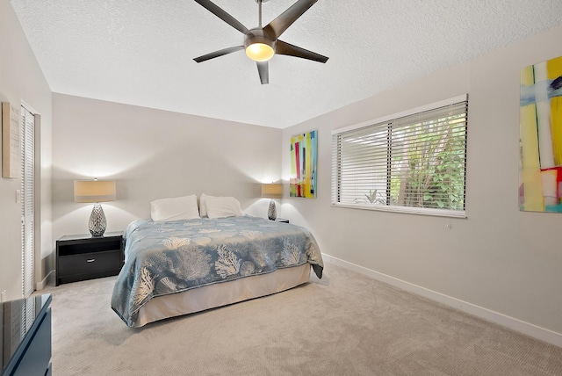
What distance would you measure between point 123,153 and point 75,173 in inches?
25.5

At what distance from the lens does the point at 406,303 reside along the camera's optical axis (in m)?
2.67

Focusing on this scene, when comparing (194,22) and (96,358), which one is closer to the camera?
(96,358)

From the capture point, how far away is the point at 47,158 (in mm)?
3283

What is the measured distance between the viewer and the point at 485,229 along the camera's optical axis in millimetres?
2404

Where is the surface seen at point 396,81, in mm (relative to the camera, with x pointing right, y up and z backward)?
(1356, 1253, -3047)

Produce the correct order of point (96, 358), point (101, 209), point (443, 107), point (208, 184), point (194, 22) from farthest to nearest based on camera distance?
point (208, 184), point (101, 209), point (443, 107), point (194, 22), point (96, 358)

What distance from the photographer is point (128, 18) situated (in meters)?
2.06

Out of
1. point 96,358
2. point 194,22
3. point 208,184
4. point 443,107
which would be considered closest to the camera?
point 96,358

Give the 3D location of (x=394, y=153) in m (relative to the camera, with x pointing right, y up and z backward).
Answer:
(1.42, 0.43, -3.25)

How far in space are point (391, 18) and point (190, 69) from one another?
2.04 metres

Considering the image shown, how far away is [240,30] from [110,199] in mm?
2833

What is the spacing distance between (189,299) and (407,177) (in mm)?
2724

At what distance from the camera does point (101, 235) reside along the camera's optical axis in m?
3.42

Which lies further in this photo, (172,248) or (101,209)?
(101,209)

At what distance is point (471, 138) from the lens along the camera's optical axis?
2516mm

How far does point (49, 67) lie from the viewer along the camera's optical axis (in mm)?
2824

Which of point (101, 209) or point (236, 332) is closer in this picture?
point (236, 332)

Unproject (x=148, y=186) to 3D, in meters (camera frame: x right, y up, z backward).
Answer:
(-2.09, 0.02, -4.11)

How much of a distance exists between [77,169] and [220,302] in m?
2.83

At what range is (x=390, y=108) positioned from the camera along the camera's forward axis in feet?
10.7

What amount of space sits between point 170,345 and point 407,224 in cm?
267

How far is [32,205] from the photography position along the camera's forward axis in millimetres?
2908
